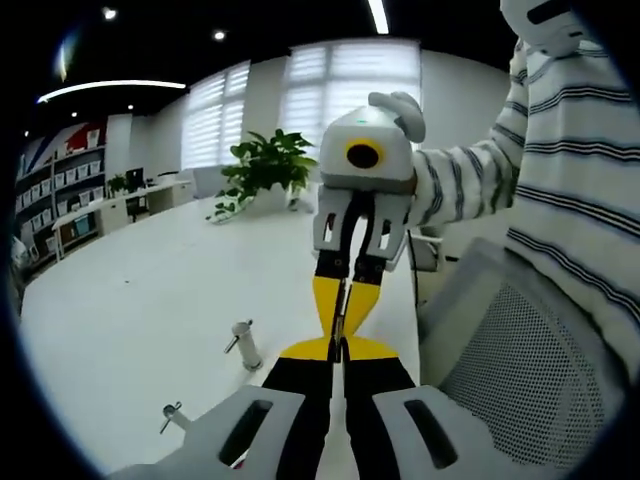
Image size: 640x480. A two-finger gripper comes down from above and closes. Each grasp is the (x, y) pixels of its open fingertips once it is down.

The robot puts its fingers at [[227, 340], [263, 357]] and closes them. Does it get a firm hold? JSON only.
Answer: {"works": true}

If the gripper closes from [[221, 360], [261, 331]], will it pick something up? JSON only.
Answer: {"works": true}

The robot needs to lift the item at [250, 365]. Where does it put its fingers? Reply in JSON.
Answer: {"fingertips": [[230, 336], [263, 357]]}

